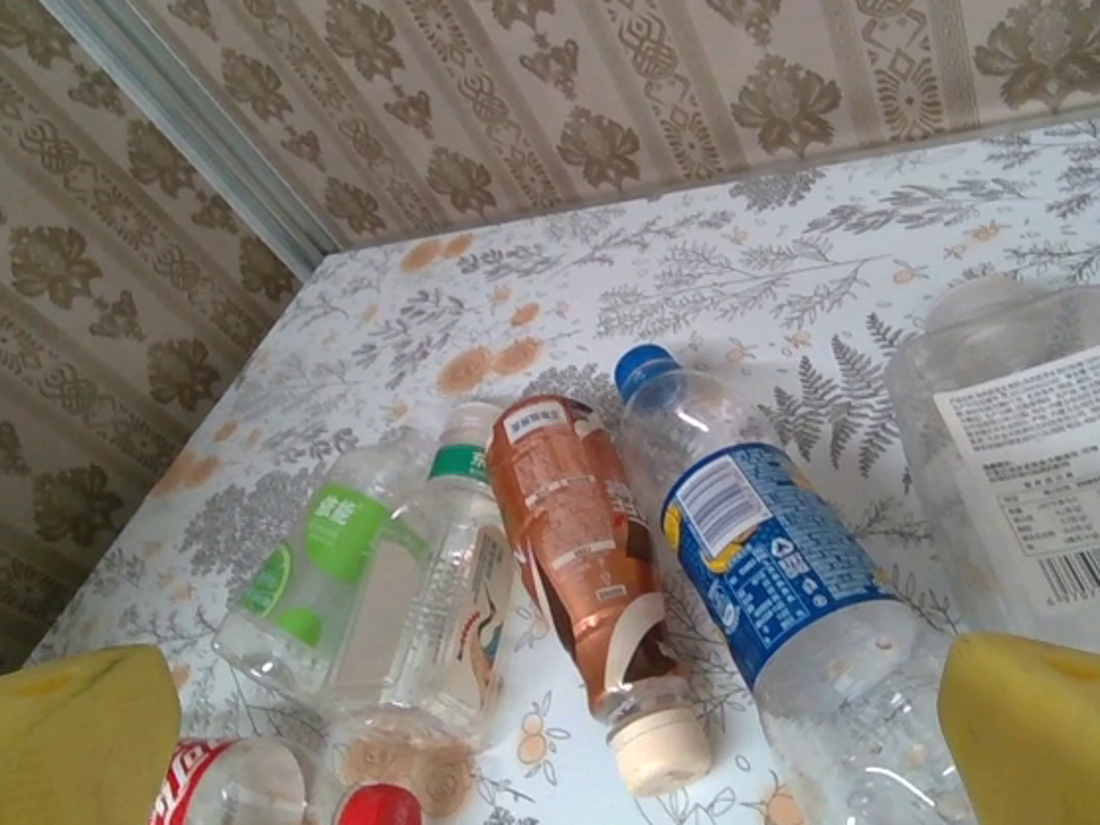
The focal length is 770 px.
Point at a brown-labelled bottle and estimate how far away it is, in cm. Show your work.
Position in the image: (583, 563)
Endpoints: (532, 398), (663, 791)
Size in pixels = sqrt((663 - 532)**2 + (791 - 398)**2) = 414 px
Actual size ~ 16.3 cm
Distance = focal length * actual size / size in pixels = 770 * 16.3 / 414 = 30.3 cm
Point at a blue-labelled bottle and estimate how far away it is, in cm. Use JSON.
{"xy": [761, 563], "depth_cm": 24.6}
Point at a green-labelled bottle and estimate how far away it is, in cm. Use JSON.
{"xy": [316, 571], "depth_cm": 36.1}
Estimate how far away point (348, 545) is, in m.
0.36
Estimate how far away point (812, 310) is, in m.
0.39
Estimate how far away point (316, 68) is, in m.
0.61
